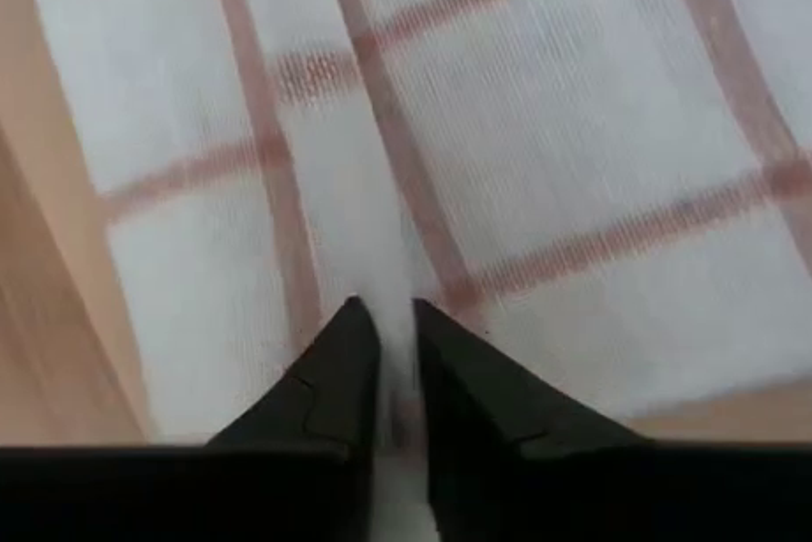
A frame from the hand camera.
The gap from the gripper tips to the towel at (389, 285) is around 19 millimeters.
